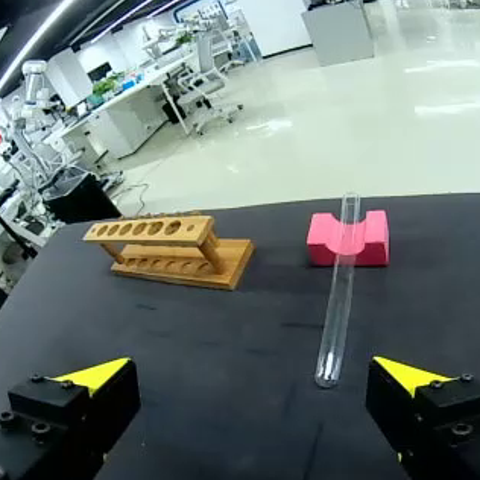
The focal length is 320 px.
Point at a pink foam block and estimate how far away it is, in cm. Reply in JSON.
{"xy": [369, 249], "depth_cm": 29.9}
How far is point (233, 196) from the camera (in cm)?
203.3
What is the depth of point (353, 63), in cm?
314.5
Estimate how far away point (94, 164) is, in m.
3.643
